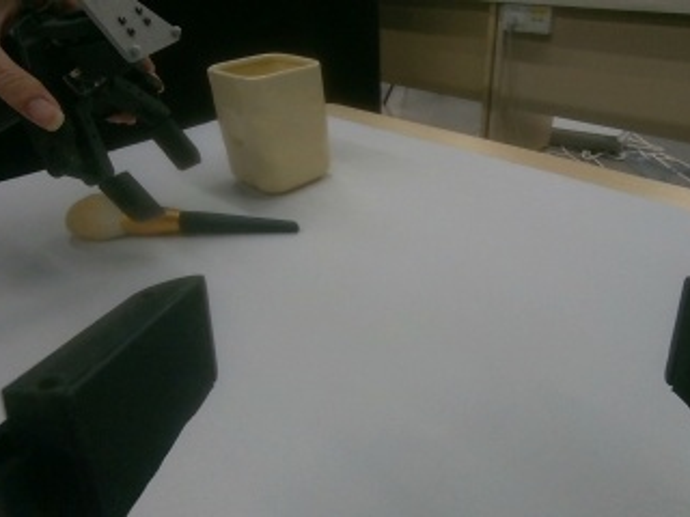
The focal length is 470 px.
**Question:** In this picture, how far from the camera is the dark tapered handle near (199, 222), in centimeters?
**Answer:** About 37.5 centimeters

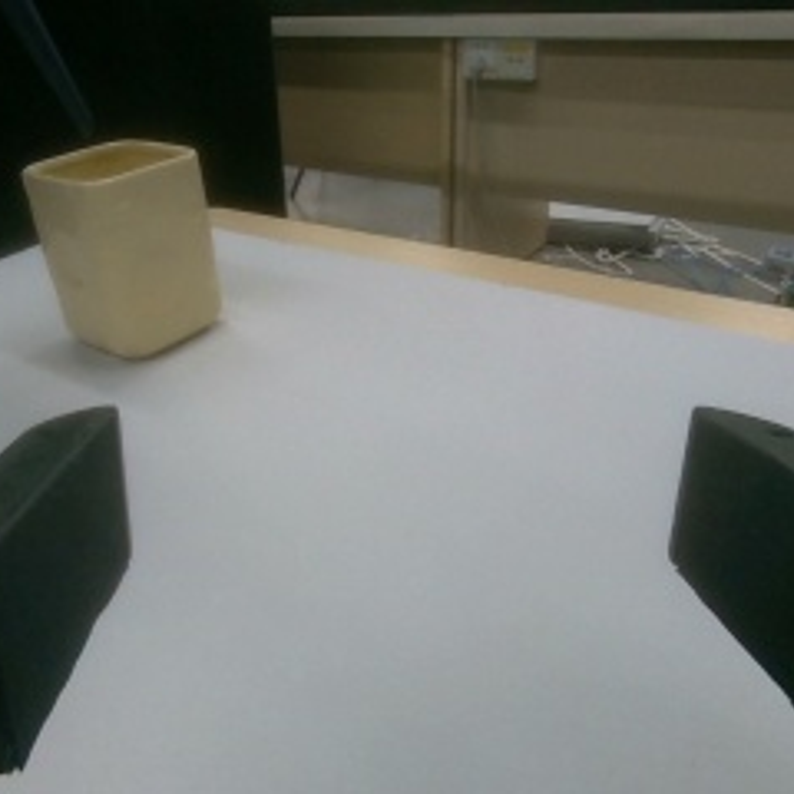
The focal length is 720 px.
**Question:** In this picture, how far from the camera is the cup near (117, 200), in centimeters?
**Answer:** About 37.5 centimeters

